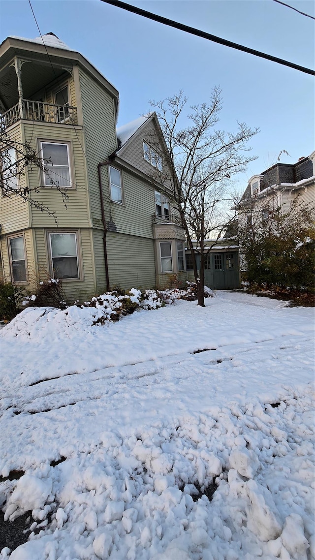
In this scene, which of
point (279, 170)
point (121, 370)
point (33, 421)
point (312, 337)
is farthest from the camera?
point (279, 170)

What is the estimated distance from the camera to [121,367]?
430 centimetres

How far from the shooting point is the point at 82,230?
931 cm

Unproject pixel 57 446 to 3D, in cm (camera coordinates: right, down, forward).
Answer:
(-98, 163, 239)

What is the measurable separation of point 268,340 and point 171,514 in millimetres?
4234

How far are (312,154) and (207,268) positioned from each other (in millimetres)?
11873

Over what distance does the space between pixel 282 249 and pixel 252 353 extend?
6577 millimetres

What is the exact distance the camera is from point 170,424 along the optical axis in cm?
260

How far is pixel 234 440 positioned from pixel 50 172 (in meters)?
9.98

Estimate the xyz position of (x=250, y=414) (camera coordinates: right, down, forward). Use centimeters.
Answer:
(104, 151, 273)

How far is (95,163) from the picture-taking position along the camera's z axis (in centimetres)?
985

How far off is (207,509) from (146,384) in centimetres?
190

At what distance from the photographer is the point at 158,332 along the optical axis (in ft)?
19.9

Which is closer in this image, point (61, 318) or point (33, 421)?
point (33, 421)

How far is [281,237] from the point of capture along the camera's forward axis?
1049cm

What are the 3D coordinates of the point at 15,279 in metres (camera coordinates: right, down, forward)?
(-5.63, -0.03, 9.68)

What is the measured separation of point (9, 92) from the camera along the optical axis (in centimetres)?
1097

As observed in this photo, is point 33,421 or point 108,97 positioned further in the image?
point 108,97

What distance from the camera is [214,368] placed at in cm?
399

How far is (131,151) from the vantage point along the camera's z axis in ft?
40.0

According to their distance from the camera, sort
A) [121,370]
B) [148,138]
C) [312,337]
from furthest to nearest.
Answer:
[148,138] > [312,337] > [121,370]

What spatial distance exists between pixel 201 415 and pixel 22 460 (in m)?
1.80

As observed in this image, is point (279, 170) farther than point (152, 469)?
Yes
